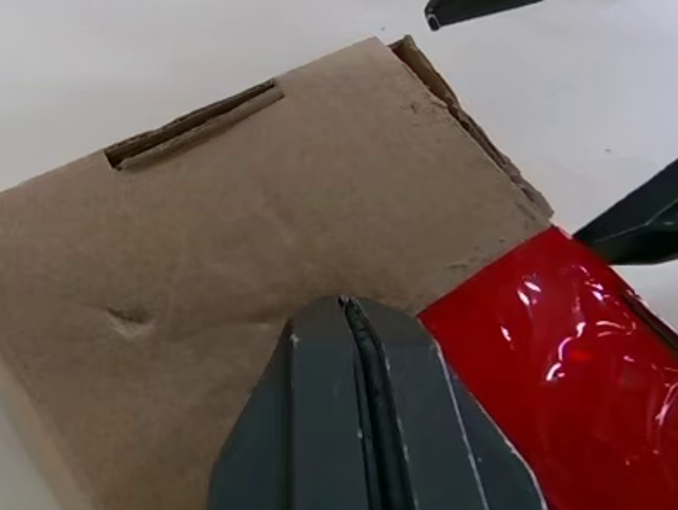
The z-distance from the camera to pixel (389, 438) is 6.4 centimeters.
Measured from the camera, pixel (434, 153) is 12.4 centimeters away.
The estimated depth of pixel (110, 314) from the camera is 9.6 centimeters.
